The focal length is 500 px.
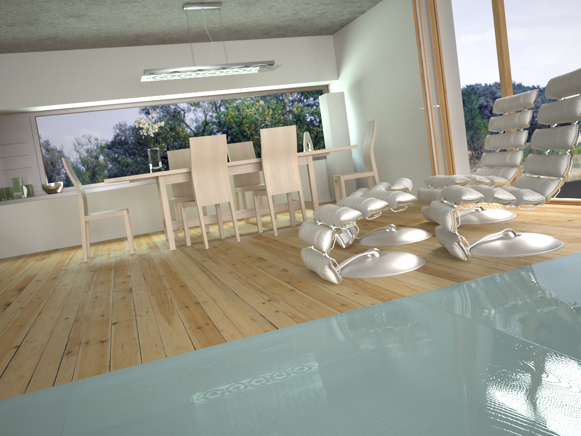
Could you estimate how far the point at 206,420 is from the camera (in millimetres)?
1415

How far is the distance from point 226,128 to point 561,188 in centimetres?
465

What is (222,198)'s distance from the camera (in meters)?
4.70

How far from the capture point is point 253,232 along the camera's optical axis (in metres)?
5.27

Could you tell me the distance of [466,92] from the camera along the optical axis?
18.4m

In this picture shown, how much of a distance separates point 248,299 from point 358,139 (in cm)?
498

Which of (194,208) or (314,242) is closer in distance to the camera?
(314,242)

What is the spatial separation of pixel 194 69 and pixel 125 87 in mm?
1749

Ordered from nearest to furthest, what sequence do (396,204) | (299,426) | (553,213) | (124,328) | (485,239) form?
(299,426) < (124,328) < (396,204) < (485,239) < (553,213)

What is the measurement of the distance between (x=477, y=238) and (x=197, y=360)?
7.31ft

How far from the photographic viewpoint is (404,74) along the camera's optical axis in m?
5.93

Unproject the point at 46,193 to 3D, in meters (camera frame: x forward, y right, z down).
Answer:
(6.66, -3.23, -0.12)

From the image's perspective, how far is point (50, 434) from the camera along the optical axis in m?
1.46

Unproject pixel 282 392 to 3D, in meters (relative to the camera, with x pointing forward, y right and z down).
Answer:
(1.52, -0.02, 0.57)

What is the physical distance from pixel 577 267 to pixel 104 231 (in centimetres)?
561

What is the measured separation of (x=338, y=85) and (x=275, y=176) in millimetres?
3291

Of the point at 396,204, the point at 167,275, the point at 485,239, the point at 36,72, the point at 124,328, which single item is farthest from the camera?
the point at 36,72

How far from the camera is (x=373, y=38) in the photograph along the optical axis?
21.1 feet

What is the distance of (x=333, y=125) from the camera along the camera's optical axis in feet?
23.3

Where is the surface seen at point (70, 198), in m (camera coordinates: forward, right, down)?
(6.39, -2.79, -0.05)

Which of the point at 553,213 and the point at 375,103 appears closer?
the point at 553,213

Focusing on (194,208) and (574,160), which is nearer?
(574,160)

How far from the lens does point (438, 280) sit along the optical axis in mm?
2504
